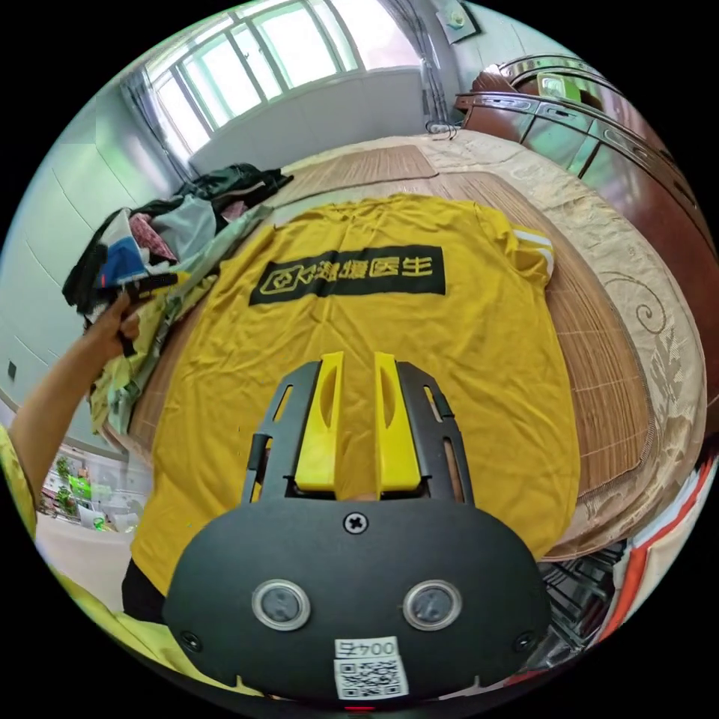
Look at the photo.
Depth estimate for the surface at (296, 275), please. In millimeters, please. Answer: The depth is 395mm.
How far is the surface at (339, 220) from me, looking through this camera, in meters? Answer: It's 0.463m away.
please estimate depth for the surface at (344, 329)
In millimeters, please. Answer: I'd say 304mm.
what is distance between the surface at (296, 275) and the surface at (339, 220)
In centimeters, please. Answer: Looks like 21.3cm.
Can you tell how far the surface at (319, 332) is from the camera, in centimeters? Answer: I'd say 31.2cm.
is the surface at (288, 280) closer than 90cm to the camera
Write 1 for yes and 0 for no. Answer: 1
